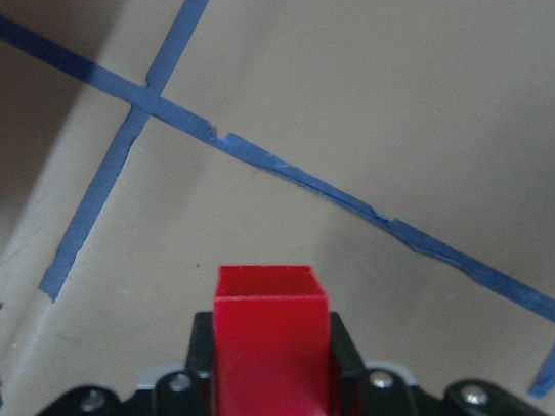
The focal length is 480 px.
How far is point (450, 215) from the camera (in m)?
0.229
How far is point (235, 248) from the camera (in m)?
0.228
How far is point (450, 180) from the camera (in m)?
0.228
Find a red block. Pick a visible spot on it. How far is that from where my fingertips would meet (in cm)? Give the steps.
Where the fingertips would meet: pixel (266, 341), depth: about 16.0 cm
Red block: pixel (271, 319), depth: about 13.4 cm
Forward = object depth - fingertip depth = 13.4 - 16.0 = -2.6 cm
Right of the fingertips: about 0.0 cm
Down from the fingertips: about -1.6 cm
Total distance = sqrt(forward^2 + right^2 + down^2) = sqrt((-2.6)^2 + 0.0^2 + (-1.6)^2) = 3.1 cm
